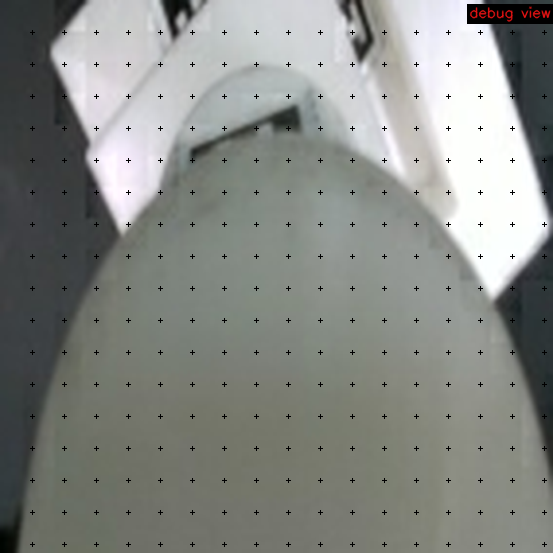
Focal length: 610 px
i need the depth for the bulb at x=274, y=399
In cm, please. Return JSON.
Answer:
{"answer_cm": 6.8}
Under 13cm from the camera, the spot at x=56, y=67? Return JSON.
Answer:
{"answer": false}
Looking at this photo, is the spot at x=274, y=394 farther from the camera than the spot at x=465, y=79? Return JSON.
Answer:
{"answer": false}
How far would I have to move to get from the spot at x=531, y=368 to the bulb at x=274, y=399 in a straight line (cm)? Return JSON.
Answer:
{"answer_cm": 18.3}
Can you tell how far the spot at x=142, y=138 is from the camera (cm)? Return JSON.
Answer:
{"answer_cm": 13.9}
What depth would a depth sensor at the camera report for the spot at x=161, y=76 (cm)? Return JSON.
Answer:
{"answer_cm": 13.7}
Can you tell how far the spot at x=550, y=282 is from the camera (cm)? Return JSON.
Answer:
{"answer_cm": 22.1}
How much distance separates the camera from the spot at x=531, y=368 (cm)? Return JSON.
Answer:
{"answer_cm": 22.6}
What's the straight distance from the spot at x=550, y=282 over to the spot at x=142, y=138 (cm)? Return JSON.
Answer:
{"answer_cm": 15.2}
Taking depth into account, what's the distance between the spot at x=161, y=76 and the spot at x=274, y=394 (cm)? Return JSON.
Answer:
{"answer_cm": 8.1}
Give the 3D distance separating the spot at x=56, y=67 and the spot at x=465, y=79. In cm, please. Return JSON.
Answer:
{"answer_cm": 12.4}
